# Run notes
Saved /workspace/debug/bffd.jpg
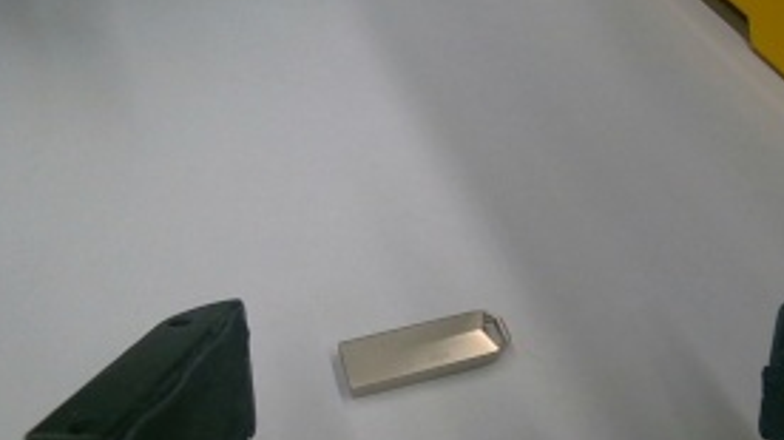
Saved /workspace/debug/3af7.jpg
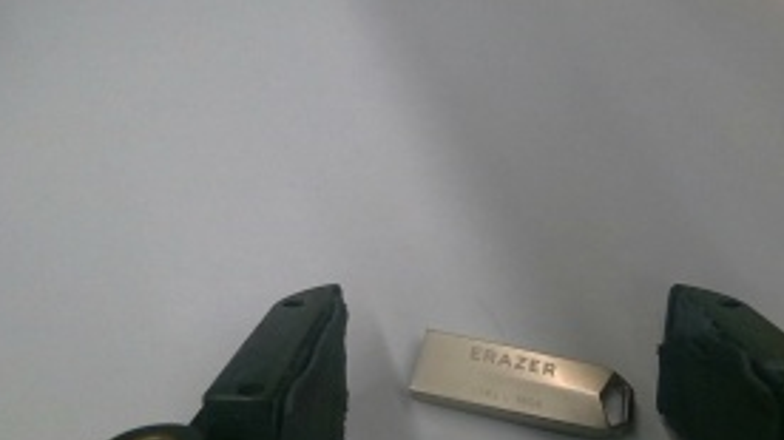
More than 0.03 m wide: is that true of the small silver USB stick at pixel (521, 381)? no
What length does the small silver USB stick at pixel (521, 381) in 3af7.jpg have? Probably 0.039 m.
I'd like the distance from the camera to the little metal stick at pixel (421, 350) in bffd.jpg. Around 0.142 m.
